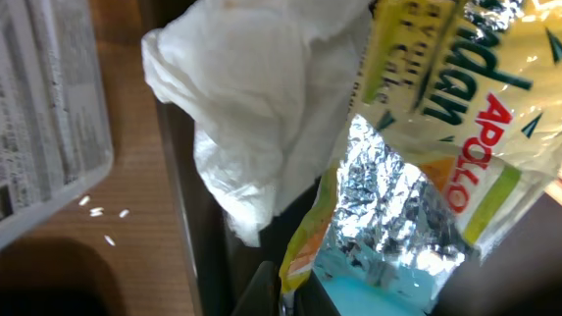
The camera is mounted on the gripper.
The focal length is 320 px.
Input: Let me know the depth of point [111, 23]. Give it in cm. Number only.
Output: 12.5
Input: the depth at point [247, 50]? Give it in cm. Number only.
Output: 9.8
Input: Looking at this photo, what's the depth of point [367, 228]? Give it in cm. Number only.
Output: 10.1
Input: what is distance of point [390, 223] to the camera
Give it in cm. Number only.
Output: 9.9
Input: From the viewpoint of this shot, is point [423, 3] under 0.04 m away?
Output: no
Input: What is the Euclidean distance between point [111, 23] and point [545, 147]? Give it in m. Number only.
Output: 0.152
